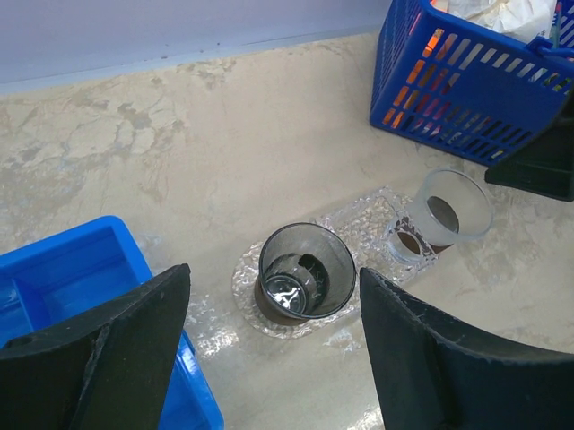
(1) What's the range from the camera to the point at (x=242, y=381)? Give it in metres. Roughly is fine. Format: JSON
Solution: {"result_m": 0.34}
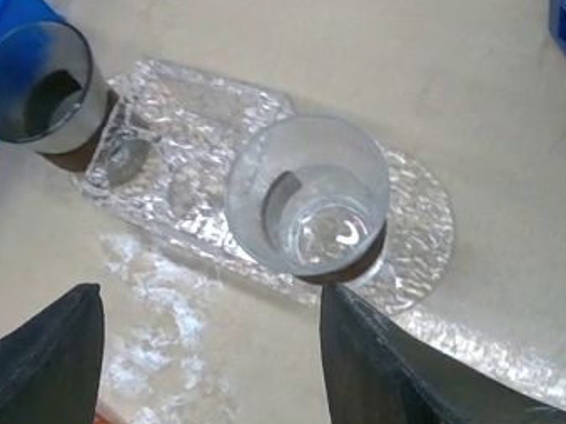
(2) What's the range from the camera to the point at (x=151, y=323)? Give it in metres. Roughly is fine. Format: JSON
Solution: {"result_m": 0.44}
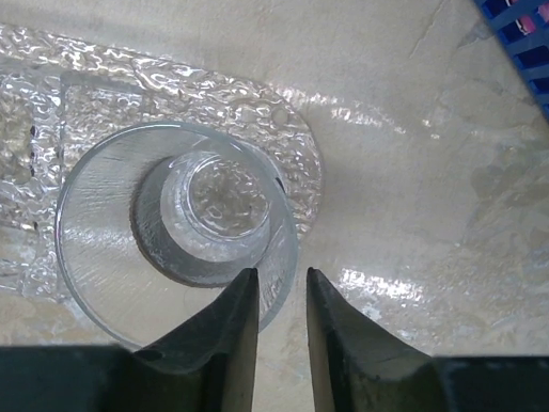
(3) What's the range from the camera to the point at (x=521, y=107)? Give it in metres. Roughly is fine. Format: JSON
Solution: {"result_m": 0.23}
